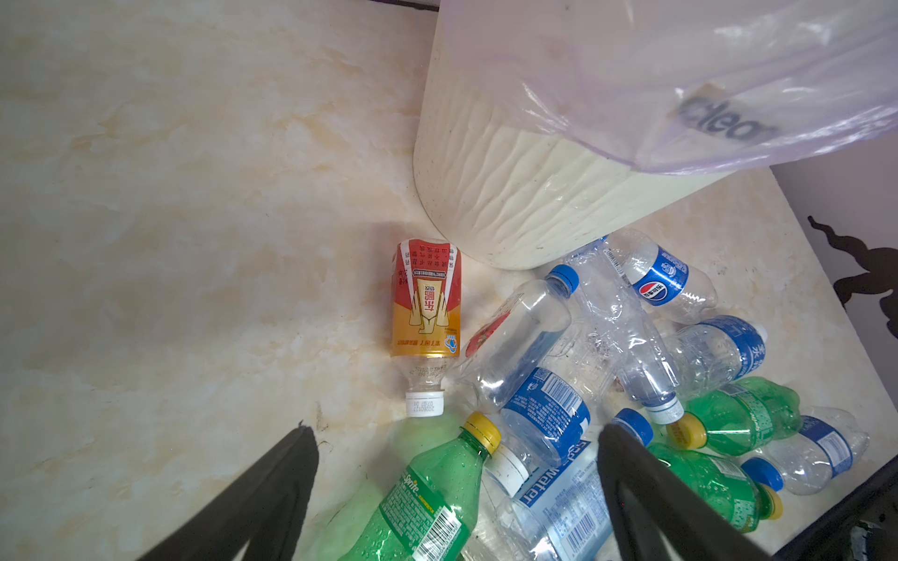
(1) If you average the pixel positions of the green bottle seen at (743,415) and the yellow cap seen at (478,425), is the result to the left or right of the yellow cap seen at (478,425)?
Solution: right
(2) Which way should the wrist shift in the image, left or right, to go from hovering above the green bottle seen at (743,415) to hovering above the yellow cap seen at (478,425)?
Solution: left
